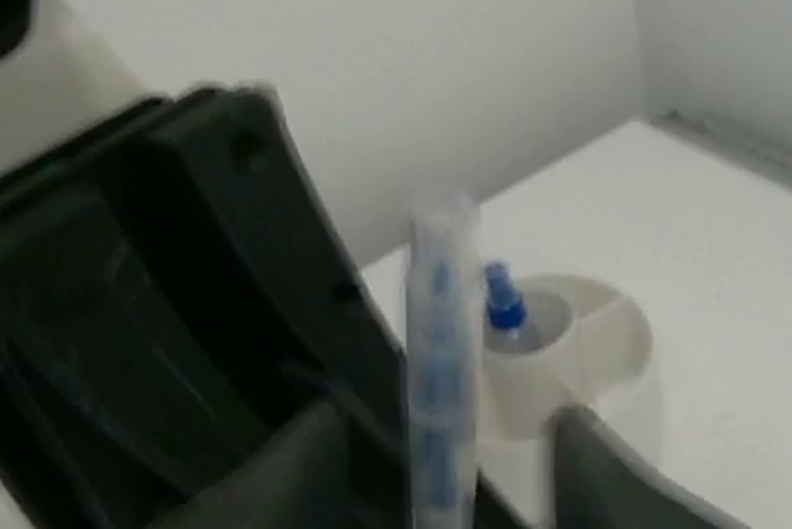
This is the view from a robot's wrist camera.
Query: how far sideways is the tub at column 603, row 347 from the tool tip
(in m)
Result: Looks like 0.093 m to the right.
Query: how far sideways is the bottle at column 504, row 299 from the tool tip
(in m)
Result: Looks like 0.031 m to the right.
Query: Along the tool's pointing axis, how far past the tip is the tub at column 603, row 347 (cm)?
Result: Looks like 25.7 cm.
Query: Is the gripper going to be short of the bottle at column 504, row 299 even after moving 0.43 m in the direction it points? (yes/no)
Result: No
